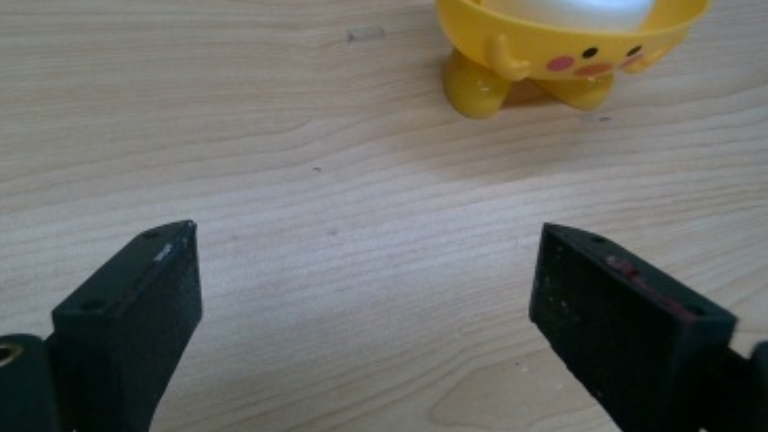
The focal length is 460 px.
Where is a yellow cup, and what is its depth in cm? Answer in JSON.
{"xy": [510, 49], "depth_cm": 18.0}
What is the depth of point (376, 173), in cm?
19.8
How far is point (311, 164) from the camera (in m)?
0.196
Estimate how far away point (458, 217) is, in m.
0.192
